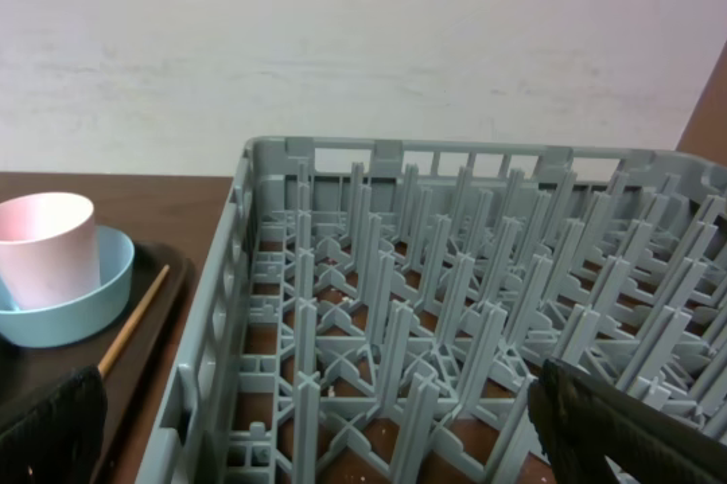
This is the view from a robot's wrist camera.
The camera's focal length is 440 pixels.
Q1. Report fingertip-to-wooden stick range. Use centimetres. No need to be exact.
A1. 27

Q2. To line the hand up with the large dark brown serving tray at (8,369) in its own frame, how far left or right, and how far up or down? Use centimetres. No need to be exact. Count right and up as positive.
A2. -21, -13

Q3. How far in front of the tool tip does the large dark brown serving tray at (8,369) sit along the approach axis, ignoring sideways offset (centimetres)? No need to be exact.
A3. 16

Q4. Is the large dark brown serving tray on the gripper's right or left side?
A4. left

